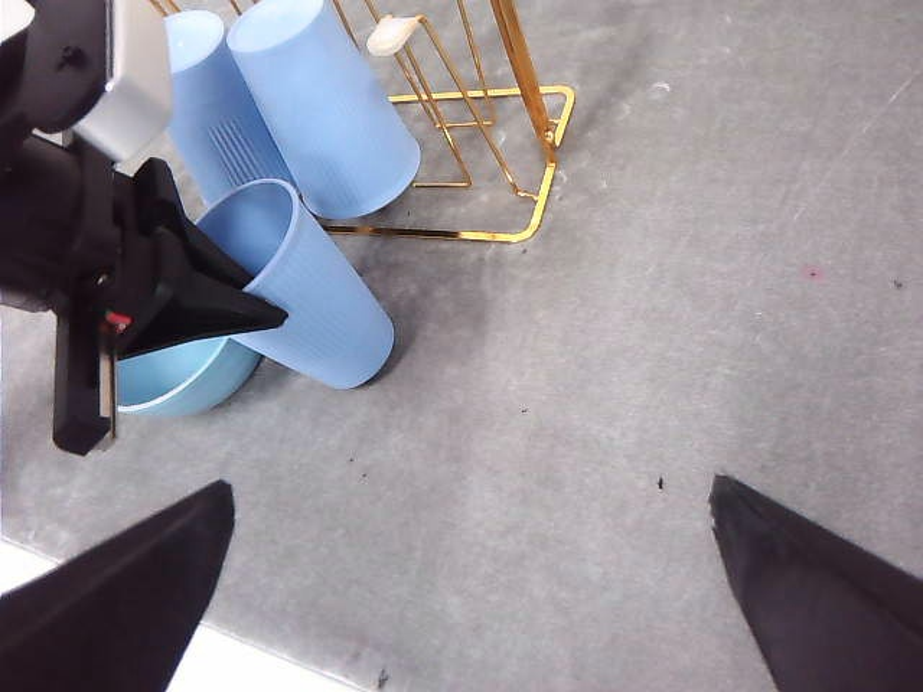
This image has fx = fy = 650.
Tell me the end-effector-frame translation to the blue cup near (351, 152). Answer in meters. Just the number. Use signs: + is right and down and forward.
[-0.070, -0.040, 0.284]
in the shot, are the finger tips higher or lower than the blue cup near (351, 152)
Lower.
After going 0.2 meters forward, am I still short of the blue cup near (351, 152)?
Yes.
